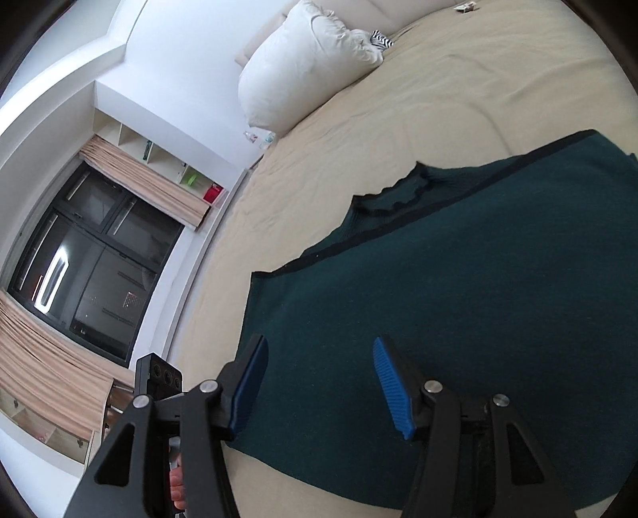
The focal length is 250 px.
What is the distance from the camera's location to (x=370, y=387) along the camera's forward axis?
0.513 feet

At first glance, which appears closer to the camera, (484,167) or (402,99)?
(484,167)

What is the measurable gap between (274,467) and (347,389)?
0.365 feet

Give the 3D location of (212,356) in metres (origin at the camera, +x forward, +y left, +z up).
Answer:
(0.390, 0.190, -0.139)

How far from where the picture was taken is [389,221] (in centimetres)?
22.4

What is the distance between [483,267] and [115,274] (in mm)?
2529

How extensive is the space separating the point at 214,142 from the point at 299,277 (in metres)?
1.876

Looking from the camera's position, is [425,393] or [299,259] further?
[299,259]

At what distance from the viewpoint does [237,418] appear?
0.224ft

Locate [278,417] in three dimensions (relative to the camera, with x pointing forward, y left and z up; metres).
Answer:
(0.203, 0.039, -0.133)

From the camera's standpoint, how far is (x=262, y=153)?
5.248 ft

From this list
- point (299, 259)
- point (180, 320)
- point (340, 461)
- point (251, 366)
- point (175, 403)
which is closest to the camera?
point (175, 403)

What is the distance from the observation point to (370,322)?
0.607ft

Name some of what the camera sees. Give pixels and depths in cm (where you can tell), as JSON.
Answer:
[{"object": "garment", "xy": [458, 299], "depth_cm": 13.8}, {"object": "white pillow", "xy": [303, 63]}, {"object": "dark window", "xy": [79, 263]}]

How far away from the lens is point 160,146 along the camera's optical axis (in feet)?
4.955

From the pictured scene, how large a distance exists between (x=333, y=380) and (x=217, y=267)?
566mm

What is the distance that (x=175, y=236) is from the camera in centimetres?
212.3

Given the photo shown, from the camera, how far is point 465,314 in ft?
0.427
